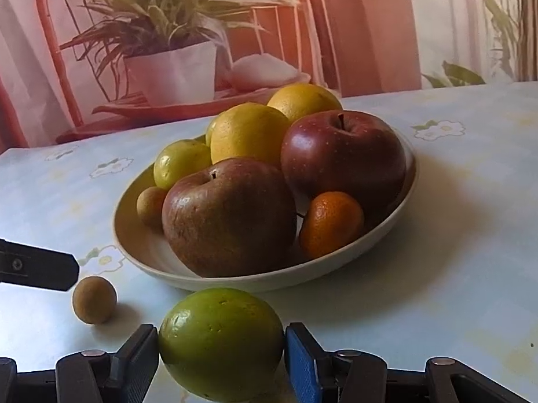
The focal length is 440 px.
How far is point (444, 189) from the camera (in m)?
0.243
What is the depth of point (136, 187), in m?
0.305
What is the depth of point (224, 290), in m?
0.135
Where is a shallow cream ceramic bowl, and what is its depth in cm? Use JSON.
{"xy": [146, 247], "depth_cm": 26.4}
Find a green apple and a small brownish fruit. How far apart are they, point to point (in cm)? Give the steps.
Green apple: at (220, 339), depth ≈ 12.4 cm
Small brownish fruit: at (95, 294), depth ≈ 22.3 cm
Gap in the image plane ≈ 6.7 cm
Depth gap = 22.3 - 12.4 = 9.9 cm
Straight-line distance = √(gap in the image plane² + depth gap²) = √(6.7² + 9.9²) = 12.0 cm
